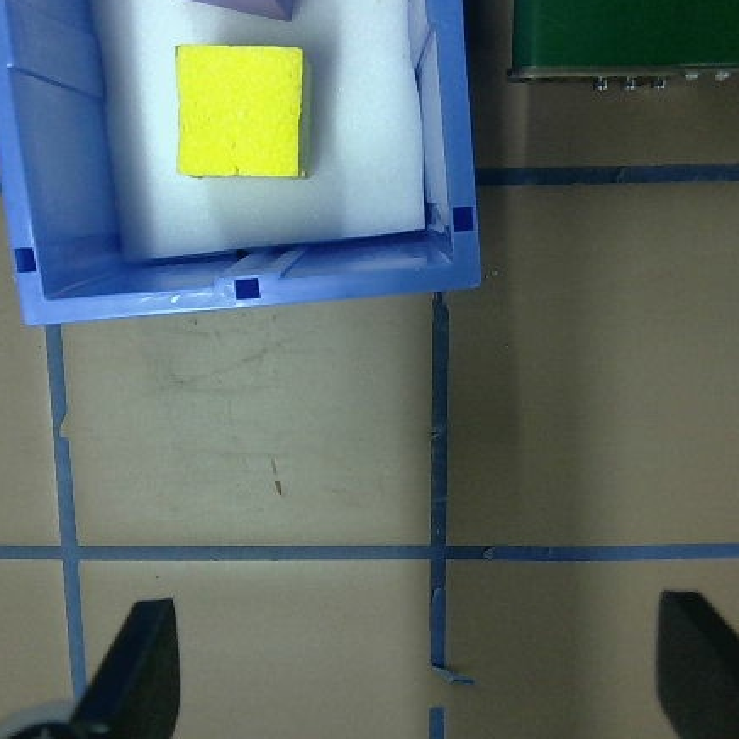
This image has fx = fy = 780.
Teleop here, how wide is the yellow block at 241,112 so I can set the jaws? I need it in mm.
My estimate is 62 millimeters.

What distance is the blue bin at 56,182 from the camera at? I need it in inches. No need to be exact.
Close to 15 inches.

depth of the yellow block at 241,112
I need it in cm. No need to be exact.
The camera is 39 centimeters from the yellow block at 241,112.

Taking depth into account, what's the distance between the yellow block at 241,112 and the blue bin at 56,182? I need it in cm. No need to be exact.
roughly 10 centimeters

